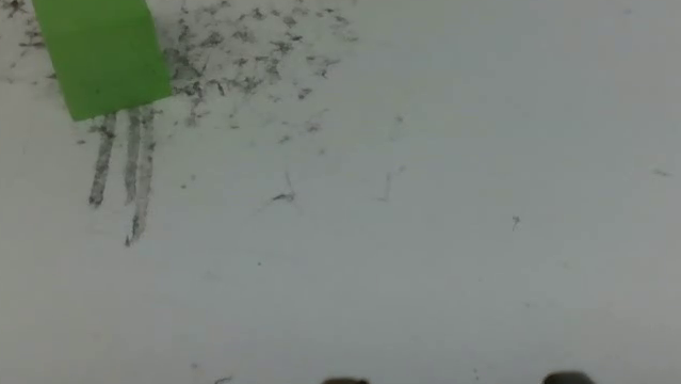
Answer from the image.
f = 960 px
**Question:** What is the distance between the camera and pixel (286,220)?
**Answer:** I'd say 30.3 cm.

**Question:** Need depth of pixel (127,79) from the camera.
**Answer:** Around 34.2 cm.

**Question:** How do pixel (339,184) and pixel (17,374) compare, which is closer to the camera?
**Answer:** Pixel (17,374), I think.

